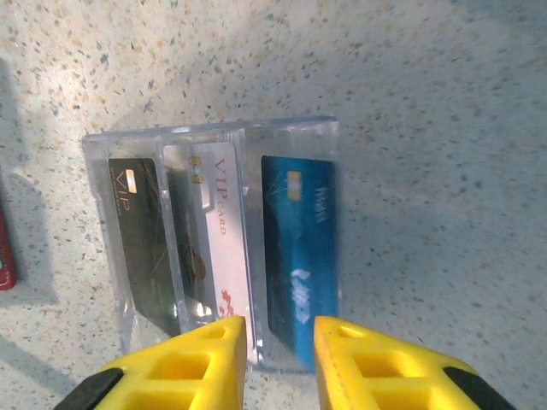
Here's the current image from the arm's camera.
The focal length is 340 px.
Input: To find the silvery credit card at <209, 225> in the image after spotting the blue credit card at <299, 187>, should I look right or left?
Output: left
Input: To carry the silvery credit card at <209, 225> over to the blue credit card at <299, 187>, should the arm head toward the right side of the frame?
Output: yes
